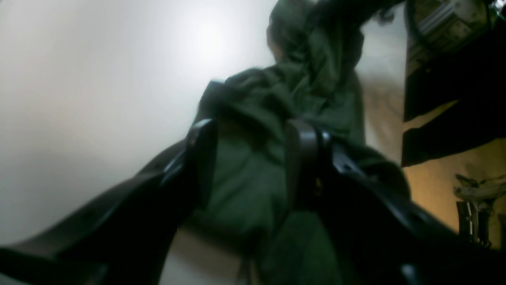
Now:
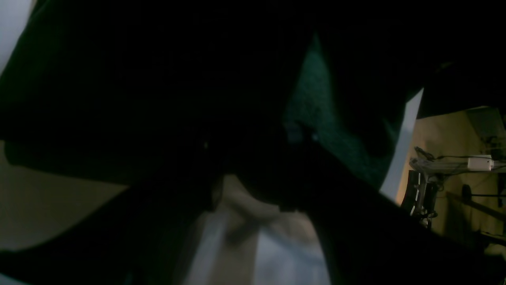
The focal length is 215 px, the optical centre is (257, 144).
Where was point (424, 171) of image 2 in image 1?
[472, 199]
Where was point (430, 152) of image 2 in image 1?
[472, 178]
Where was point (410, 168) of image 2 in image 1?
[457, 199]
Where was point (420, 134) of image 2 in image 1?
[456, 159]
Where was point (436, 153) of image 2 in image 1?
[479, 177]
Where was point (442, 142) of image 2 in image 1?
[484, 163]
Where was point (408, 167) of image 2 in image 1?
[454, 198]
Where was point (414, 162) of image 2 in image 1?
[459, 192]
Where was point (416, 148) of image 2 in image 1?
[456, 175]
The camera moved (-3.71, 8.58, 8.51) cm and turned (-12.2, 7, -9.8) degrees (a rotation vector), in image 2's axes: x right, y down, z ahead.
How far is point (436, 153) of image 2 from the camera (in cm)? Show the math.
Match in image 1: (479, 177)
Lens distortion: too large to triangulate
Depth by eye: about 213.9 cm
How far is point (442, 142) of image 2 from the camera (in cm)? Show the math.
Match in image 1: (484, 163)
Lens distortion: too large to triangulate
Depth by eye: about 221.7 cm
